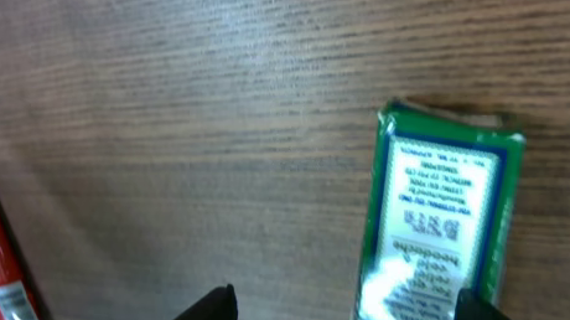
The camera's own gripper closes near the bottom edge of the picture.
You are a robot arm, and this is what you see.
Where's the black-and-white barcode at (10, 297) relative to the claw, left or right?
left
how far in front of the tool tip is the black-and-white barcode at (10, 297), along the approach
Measure in centimeters. Roughly is fine.
8
